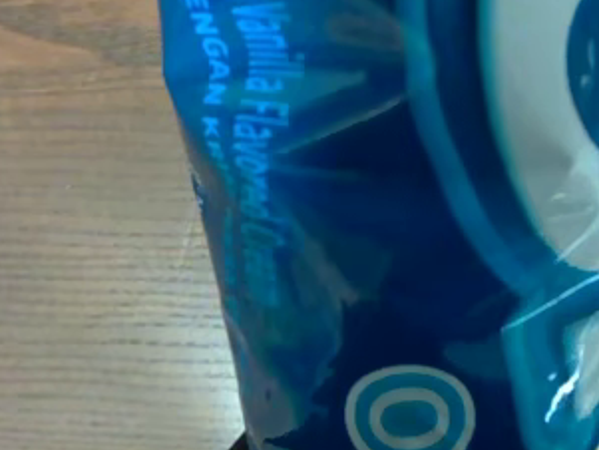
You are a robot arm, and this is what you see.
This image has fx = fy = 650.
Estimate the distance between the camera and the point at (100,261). Approx. 19.6 cm.
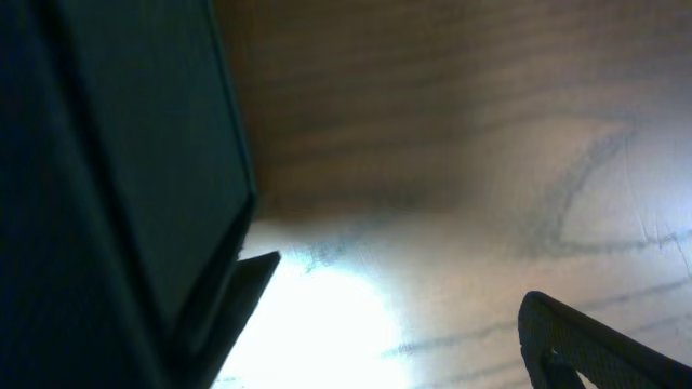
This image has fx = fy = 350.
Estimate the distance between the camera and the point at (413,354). Approx. 13.7 cm.
